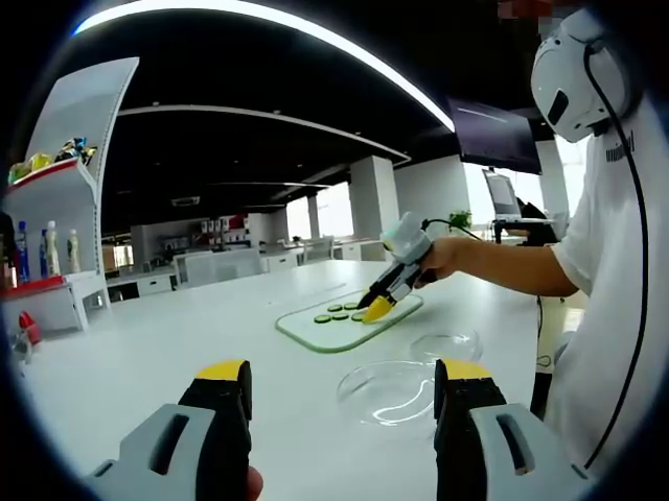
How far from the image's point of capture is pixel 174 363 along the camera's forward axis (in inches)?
9.44

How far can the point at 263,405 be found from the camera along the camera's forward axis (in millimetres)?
181

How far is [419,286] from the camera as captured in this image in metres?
0.41

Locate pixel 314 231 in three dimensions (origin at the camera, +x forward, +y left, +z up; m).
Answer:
(5.906, 0.736, 0.621)

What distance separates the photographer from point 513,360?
0.18 m

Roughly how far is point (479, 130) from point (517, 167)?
0.27 m

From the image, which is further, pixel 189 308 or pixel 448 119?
pixel 448 119

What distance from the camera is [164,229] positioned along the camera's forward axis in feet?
15.64

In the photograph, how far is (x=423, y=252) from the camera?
1.196 feet

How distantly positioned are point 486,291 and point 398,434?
43.7 centimetres

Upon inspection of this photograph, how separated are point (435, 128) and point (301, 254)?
3353 millimetres

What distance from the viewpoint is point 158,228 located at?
4.65 meters

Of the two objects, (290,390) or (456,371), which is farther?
(290,390)

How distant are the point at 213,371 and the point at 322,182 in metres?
5.90

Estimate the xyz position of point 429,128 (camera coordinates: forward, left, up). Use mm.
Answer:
(3431, -1641, 2351)

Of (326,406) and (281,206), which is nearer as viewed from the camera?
(326,406)

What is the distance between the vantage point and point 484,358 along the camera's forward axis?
8.20 inches
